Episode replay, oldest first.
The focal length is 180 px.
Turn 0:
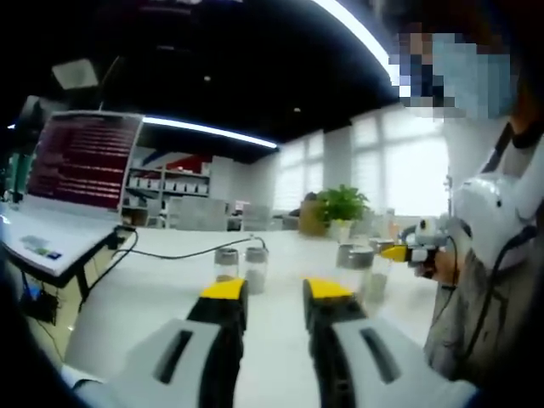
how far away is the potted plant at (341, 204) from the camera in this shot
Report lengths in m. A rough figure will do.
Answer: 1.1 metres
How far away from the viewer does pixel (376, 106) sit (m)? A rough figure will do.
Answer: 2.4 metres
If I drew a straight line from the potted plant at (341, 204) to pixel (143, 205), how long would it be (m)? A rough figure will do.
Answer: 5.0 metres
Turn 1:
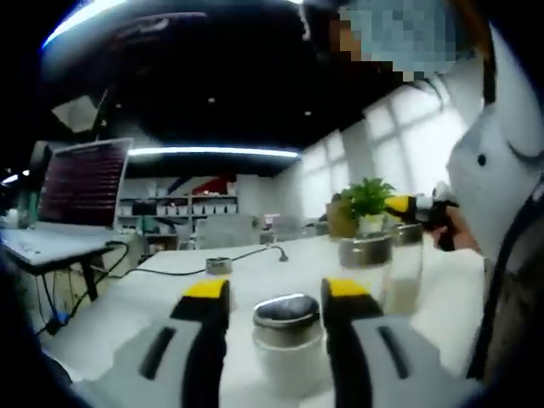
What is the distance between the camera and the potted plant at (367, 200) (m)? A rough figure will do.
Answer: 0.9 metres
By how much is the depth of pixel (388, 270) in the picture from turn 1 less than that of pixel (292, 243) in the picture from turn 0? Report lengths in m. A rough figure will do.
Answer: 0.8 metres
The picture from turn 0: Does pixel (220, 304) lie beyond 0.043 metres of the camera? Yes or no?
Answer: yes
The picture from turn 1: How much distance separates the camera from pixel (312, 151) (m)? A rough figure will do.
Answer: 4.3 metres
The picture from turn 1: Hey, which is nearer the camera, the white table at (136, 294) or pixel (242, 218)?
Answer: the white table at (136, 294)
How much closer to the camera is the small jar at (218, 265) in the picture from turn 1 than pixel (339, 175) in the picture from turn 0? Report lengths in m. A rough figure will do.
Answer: 2.9 metres
